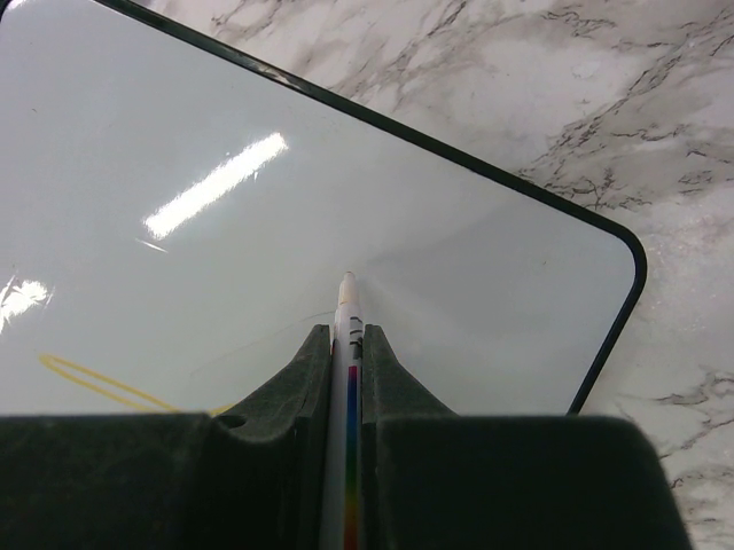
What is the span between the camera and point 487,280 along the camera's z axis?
0.674 feet

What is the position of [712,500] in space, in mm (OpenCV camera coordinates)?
(163, 106, 212)

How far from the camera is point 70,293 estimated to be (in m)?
0.191

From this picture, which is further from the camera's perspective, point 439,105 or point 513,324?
point 439,105

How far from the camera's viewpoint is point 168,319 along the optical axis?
0.196 meters

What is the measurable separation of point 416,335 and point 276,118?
112 mm

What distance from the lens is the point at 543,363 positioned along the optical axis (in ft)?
0.710

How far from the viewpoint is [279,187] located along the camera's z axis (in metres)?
0.190

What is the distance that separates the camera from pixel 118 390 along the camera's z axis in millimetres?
199

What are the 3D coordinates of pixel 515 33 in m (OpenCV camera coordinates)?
(0.090, -0.151, 0.276)

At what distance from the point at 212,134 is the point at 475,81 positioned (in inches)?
7.09

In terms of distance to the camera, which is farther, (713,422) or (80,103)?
(713,422)

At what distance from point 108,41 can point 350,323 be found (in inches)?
5.76

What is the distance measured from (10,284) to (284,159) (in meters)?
0.127

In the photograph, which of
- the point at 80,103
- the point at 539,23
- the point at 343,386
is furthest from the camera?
the point at 539,23

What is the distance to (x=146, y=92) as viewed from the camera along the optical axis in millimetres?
178

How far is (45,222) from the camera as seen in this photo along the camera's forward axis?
184 mm
